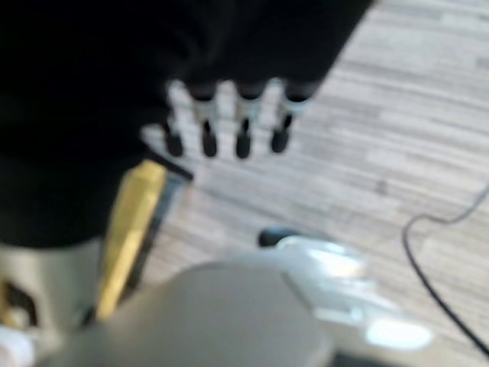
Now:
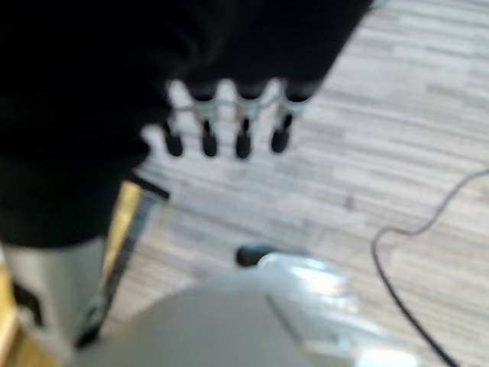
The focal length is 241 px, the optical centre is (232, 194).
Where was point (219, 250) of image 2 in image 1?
[242, 232]
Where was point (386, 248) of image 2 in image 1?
[419, 236]
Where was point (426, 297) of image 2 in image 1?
[458, 287]
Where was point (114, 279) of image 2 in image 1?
[142, 256]
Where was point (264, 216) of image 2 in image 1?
[289, 200]
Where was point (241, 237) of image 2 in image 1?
[265, 220]
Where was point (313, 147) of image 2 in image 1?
[345, 128]
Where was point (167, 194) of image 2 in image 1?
[191, 176]
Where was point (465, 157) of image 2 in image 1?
out of view
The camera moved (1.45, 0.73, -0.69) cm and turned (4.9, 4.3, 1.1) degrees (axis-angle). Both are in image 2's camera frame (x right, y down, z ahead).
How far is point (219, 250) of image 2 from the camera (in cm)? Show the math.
Match in image 1: (242, 232)
Lens distortion: small
Without the rotation = (242, 232) rotated by (-4.9, -4.3, -1.1) degrees = (225, 253)
Shift in x = 225 - 219 = 6 px, too small to triangulate
Estimated depth ≈ 58.6 cm
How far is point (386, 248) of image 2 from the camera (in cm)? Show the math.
Match in image 1: (419, 236)
Lens distortion: small
Without the rotation = (419, 236) rotated by (-4.9, -4.3, -1.1) degrees = (395, 251)
Shift in x = 395 - 386 = 9 px, too small to triangulate
Estimated depth ≈ 54.1 cm
